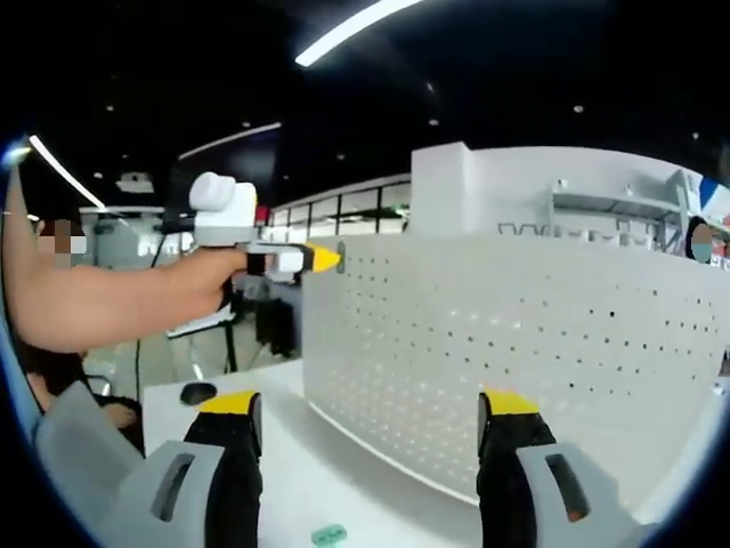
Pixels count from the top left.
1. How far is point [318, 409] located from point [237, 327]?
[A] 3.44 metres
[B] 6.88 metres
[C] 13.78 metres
[A]
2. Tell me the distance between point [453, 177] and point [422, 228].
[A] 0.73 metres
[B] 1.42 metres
[A]
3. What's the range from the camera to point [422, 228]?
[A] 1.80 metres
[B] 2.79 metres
[B]
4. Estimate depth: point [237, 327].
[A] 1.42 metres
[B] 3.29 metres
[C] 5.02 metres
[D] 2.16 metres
[B]
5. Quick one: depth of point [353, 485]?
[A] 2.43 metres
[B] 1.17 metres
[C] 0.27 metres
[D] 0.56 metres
[C]
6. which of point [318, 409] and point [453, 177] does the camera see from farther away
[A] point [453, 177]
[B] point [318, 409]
[A]
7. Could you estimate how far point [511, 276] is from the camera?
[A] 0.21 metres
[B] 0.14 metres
[A]
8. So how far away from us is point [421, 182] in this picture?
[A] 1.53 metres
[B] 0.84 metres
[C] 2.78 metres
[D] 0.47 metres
[C]
